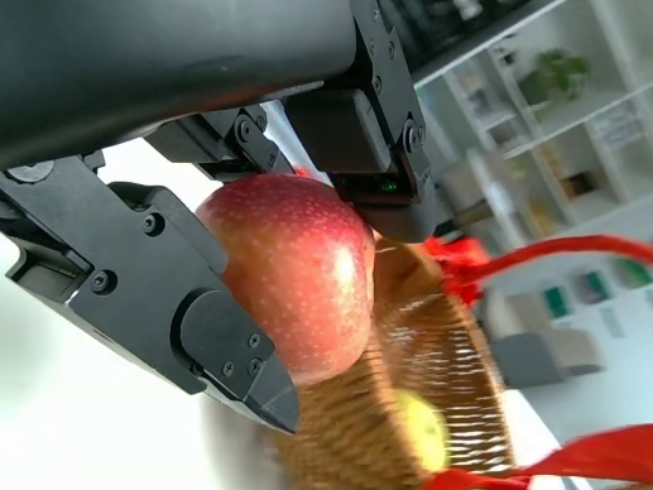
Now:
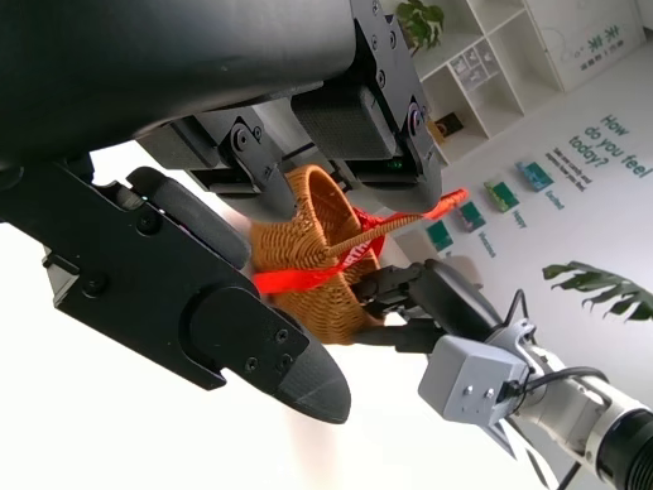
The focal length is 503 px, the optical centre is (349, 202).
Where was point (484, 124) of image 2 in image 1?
[622, 188]
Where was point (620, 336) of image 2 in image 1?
out of view
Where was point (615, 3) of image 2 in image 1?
out of view
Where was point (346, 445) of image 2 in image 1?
out of view
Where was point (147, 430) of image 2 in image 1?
out of view
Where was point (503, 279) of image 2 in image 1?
[627, 365]
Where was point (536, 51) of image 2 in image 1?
out of view
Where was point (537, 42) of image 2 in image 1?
out of view
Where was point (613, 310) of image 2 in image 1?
out of view
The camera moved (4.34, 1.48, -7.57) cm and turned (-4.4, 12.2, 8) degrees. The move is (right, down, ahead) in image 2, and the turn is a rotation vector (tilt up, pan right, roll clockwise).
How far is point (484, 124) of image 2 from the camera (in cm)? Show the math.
Match in image 1: (622, 188)
Lens distortion: small
Without the rotation = (622, 188) rotated by (4.4, -12.2, -8) degrees = (491, 124)
Parallax in x = 491 - 484 = 7 px, too small to triangulate
Depth ≈ 416.9 cm
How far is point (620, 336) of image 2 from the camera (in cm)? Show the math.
Match in image 1: out of view, so can't triangulate
Depth ≈ 260.1 cm
